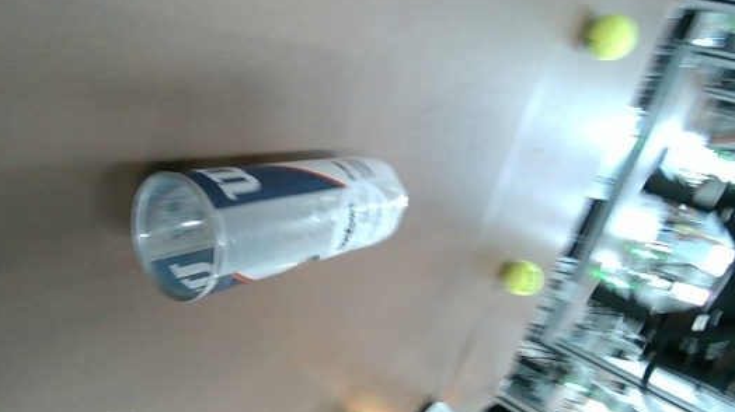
> I'd like to know the width of the tennis can at <213, 229>. Answer in centimetres. Leave out the unit.
7.0
